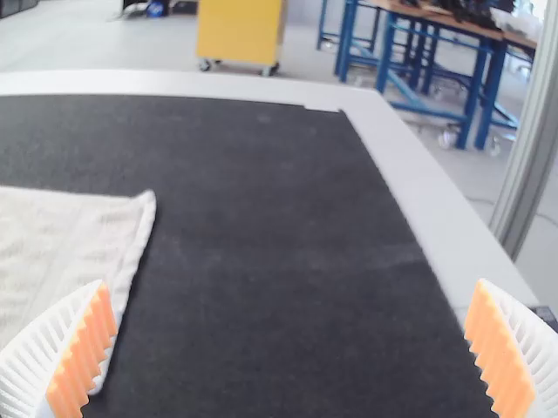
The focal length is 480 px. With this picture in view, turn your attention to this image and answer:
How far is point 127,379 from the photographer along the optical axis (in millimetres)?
307

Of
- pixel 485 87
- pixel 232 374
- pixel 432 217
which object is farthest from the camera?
pixel 485 87

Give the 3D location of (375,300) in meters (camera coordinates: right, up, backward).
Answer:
(0.081, -0.074, -0.423)

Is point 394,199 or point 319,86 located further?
point 319,86

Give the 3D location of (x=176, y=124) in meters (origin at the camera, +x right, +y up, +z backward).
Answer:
(-0.174, 0.152, -0.741)

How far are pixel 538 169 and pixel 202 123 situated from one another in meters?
0.771

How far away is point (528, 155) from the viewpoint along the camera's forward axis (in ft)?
3.184

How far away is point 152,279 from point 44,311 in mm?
107

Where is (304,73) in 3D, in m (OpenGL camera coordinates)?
(0.161, 1.232, -3.897)

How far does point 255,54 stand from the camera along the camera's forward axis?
344.1 cm

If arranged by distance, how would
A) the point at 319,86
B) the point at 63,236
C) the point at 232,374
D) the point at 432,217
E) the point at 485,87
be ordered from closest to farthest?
the point at 232,374
the point at 63,236
the point at 432,217
the point at 319,86
the point at 485,87

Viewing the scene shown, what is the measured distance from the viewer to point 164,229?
0.479 metres

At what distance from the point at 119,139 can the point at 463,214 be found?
0.500 m

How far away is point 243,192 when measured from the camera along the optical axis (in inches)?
22.35

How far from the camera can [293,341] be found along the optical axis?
368 mm

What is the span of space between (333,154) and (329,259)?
275 mm

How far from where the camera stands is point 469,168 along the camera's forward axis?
9.509 feet

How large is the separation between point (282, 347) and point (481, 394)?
0.548ft

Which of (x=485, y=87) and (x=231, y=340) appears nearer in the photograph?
(x=231, y=340)

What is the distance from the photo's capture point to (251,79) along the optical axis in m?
1.050

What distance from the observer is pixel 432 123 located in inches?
134.04

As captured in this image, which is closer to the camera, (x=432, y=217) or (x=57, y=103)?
(x=432, y=217)

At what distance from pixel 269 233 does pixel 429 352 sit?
0.210m
